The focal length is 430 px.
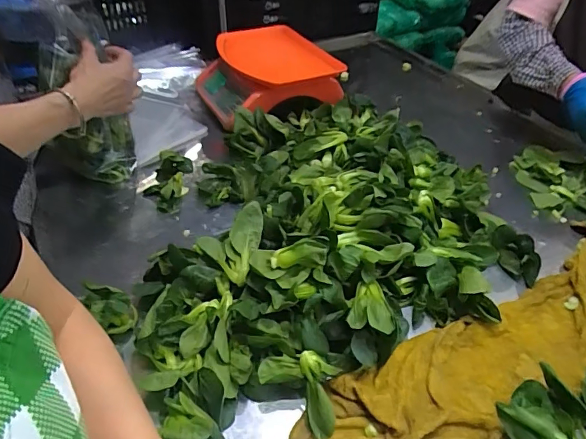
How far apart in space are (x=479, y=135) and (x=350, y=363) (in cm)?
71.3

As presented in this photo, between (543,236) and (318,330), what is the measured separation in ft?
1.532

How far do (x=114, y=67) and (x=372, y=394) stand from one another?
0.583 meters

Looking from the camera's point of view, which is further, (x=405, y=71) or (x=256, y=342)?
(x=405, y=71)

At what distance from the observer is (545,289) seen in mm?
656

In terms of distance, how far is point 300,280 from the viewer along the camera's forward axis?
1.812ft

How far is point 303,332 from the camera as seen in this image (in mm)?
534

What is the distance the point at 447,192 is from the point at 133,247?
0.561 metres

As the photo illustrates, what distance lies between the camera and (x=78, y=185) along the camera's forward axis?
2.727 ft

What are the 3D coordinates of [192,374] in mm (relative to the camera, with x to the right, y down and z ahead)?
(-120, 186, 522)

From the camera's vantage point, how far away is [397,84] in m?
1.244

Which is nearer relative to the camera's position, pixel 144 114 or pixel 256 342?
pixel 256 342

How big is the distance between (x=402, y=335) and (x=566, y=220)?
43.3 centimetres

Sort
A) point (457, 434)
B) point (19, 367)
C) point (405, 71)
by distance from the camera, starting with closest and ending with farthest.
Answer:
point (19, 367), point (457, 434), point (405, 71)

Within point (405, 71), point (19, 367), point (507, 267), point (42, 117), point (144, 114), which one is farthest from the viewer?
point (405, 71)

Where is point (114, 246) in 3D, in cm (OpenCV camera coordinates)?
(-34.2, 5.1, 82.9)

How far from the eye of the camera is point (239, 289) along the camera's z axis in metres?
0.583

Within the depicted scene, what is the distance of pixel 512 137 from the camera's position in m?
1.016

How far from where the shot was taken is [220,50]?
3.956ft

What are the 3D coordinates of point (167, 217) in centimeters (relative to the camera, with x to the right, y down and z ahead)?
(-22.6, -0.4, 78.4)

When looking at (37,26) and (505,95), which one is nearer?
(37,26)

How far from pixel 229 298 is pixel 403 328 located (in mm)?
239

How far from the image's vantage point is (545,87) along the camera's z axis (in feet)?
2.830
